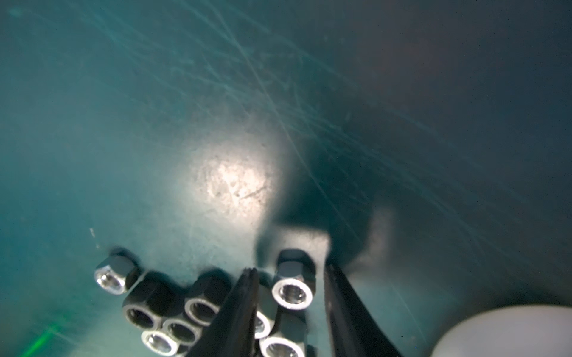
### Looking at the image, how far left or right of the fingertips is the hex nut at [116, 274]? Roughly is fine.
left: 92 millimetres

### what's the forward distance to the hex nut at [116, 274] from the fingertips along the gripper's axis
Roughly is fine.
11 millimetres

